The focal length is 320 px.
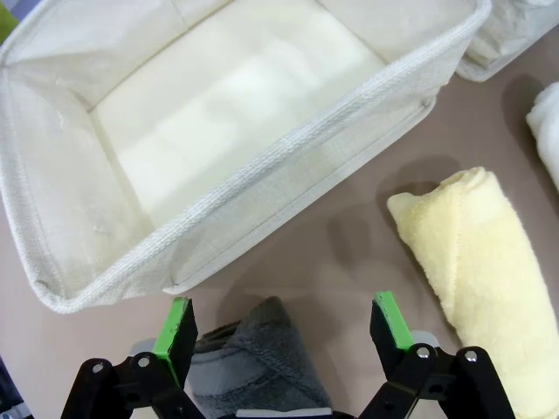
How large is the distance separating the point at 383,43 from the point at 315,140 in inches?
6.35

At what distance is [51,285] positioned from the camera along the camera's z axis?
4.92 inches

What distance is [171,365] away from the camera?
0.099 meters

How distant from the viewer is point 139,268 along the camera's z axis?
12.6 centimetres

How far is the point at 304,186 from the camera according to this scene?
208mm

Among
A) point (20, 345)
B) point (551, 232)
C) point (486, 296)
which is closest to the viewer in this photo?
point (486, 296)

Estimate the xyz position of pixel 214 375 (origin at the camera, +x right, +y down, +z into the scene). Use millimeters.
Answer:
(-37, 92, 162)

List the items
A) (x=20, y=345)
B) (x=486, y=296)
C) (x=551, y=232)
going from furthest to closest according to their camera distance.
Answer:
(x=20, y=345) > (x=551, y=232) > (x=486, y=296)

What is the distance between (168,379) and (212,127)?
0.692 ft

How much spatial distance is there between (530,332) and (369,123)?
17.0cm

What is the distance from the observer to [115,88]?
10.71 inches

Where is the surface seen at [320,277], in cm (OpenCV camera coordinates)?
(3.2, 4.8, 23.6)

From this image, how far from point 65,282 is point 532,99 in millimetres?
397

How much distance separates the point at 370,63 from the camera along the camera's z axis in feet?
0.796

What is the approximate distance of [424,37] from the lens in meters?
0.174

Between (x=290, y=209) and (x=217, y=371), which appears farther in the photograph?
(x=290, y=209)

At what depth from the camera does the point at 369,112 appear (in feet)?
0.450

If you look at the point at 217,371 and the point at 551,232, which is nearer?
the point at 217,371

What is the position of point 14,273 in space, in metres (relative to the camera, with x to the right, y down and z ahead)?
(-0.313, 0.070, 0.276)

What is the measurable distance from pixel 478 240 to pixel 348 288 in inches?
4.12

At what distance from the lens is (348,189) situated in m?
0.239

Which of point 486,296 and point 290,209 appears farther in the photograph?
point 290,209

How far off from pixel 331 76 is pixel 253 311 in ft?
0.639
